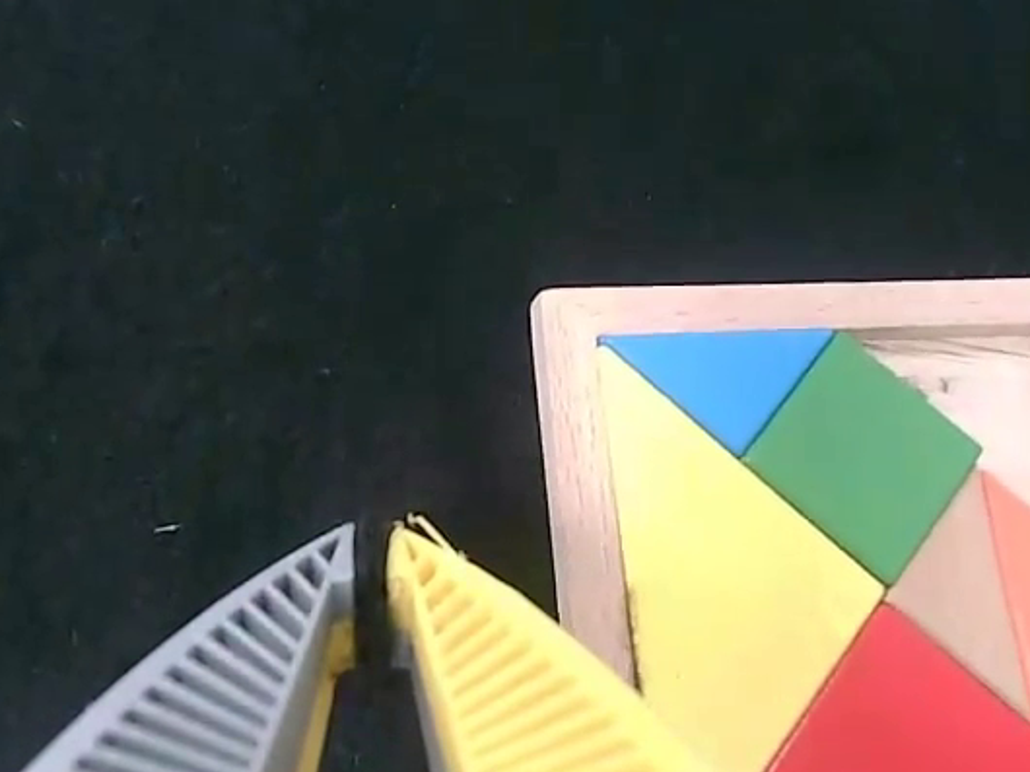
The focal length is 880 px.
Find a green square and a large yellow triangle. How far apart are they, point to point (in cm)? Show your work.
Green square: pixel (863, 454), depth ~ 17.9 cm
Large yellow triangle: pixel (727, 584), depth ~ 17.0 cm
Offset across the image ~ 3.9 cm
Depth offset = 17.9 - 17.0 = 0.9 cm
Straight-line distance = sqrt(offset across the image**2 + depth offset**2) = sqrt(3.9**2 + 0.9**2) = 4.0 cm
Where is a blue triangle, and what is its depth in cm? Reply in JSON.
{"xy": [720, 372], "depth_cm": 18.2}
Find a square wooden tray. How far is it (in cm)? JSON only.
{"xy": [562, 446], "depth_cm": 17.6}
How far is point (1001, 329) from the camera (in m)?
0.189
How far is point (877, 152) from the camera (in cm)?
20.3
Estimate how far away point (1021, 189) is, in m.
0.204
